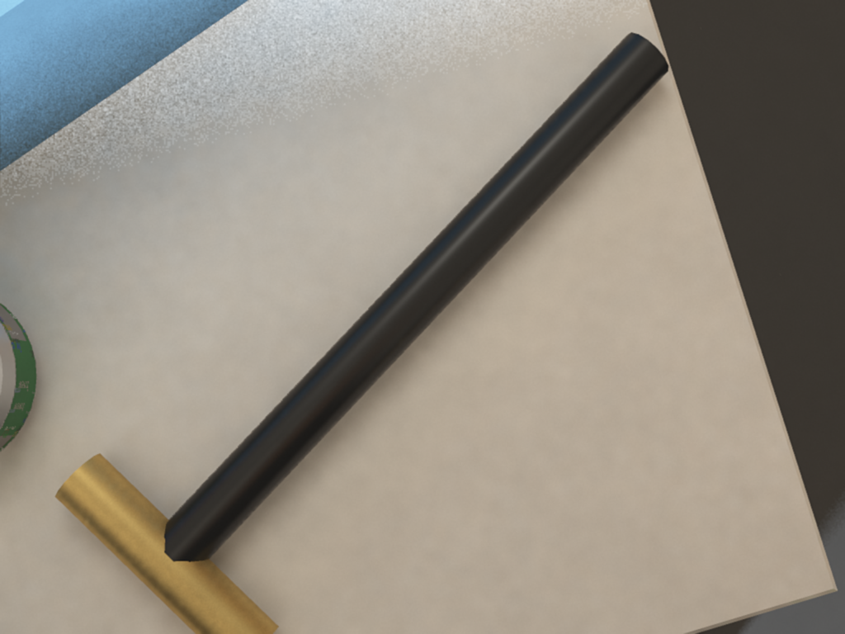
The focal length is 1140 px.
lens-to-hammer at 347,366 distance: 49.4 cm
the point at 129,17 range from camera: 47.3 cm
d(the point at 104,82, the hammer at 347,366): 17.0 cm
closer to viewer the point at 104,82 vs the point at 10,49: The point at 10,49
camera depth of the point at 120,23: 47.3 cm
